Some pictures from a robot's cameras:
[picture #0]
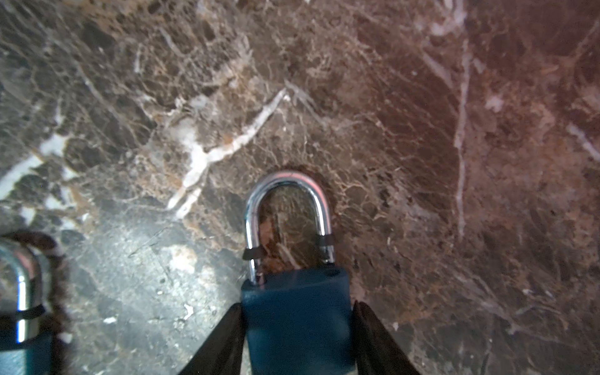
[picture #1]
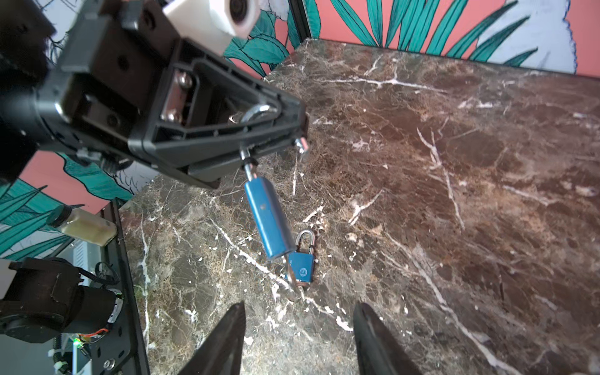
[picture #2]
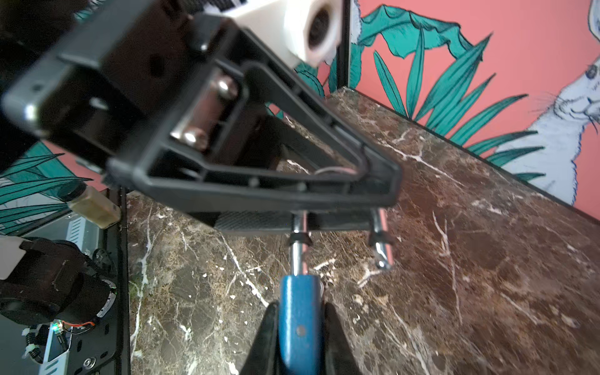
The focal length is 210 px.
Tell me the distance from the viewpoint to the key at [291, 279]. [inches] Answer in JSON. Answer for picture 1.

{"result_in": 11.0}

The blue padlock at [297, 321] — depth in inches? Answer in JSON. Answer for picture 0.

{"result_in": 3.2}

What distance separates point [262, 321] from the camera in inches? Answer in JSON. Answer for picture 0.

{"result_in": 3.2}

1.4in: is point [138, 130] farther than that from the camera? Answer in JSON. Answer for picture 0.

{"result": true}

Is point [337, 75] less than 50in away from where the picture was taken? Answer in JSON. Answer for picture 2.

{"result": true}

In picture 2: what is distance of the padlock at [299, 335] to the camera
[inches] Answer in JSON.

{"result_in": 2.5}

